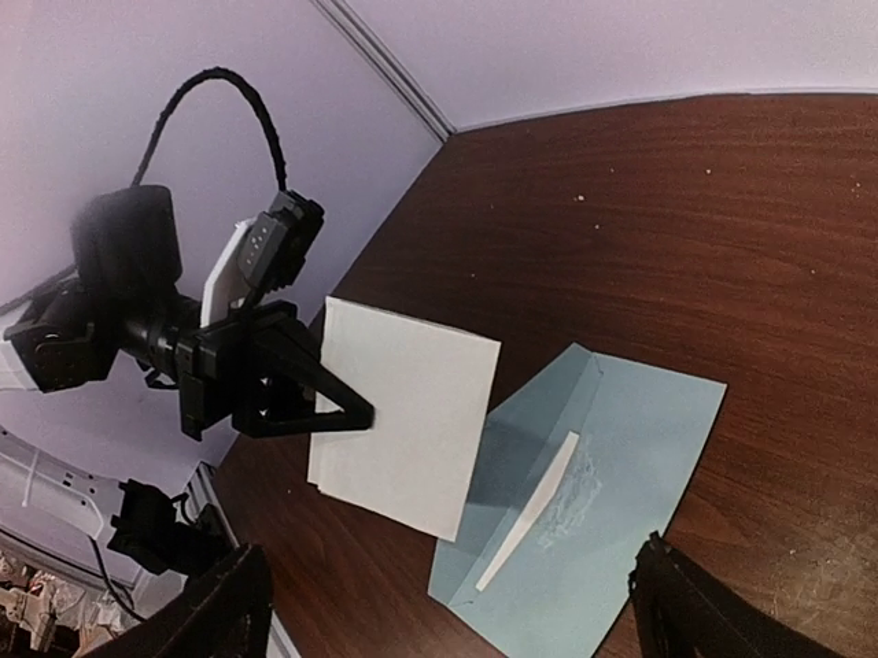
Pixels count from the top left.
Test item: indicate whether the narrow white strip @ (543, 492) is located left or right of the gripper. Return JSON. -> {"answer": "right"}
Test item: indicate whether the light blue envelope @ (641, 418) is located left or right of the gripper. Return JSON. -> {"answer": "right"}
How far should the end effector advance along its axis to be level with the light blue envelope? Use inches. Return JSON. -> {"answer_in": 7}
